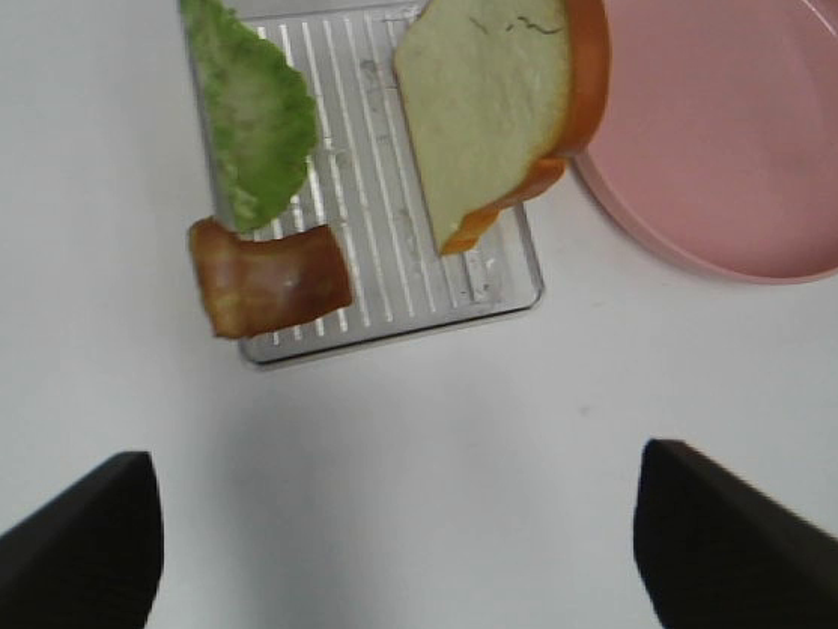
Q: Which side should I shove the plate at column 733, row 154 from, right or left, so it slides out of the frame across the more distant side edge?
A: right
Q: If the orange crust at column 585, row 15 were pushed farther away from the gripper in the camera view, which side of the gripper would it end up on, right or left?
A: right
